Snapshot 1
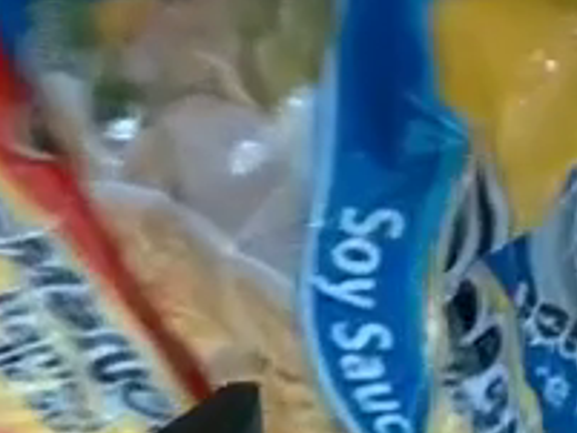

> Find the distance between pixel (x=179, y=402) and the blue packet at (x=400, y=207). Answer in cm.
7.4
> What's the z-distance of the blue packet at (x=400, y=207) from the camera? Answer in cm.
11.4
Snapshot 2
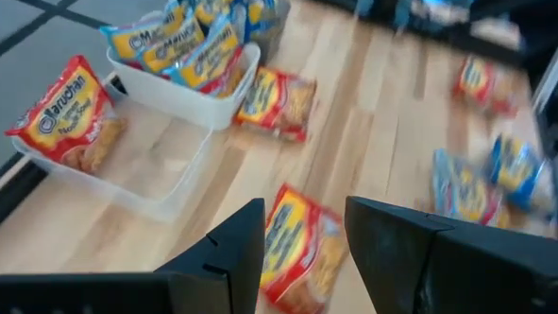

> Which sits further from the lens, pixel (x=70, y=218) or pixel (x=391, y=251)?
pixel (x=70, y=218)
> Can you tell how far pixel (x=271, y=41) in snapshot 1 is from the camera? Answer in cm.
11.6
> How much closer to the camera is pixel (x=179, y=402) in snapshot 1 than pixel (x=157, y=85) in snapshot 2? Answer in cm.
26.0
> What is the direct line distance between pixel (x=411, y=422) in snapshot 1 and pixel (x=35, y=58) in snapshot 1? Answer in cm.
7.5
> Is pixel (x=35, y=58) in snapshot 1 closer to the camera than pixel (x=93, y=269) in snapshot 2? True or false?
True
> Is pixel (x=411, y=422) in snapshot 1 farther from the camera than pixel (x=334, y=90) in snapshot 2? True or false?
False
